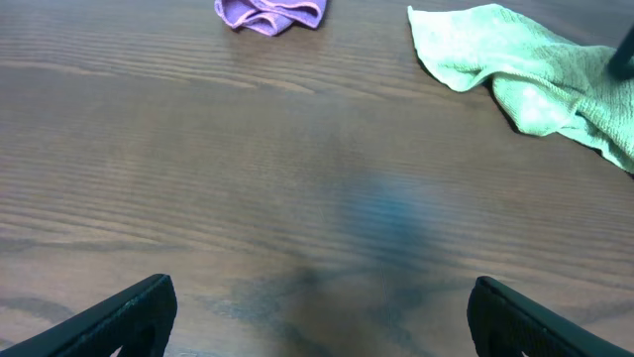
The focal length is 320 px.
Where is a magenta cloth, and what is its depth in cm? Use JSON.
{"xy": [267, 23], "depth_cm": 38.5}
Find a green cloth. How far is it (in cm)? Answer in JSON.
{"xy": [480, 43], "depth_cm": 36.3}
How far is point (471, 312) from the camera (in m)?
0.095
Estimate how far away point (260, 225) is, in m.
0.259
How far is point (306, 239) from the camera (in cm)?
25.4
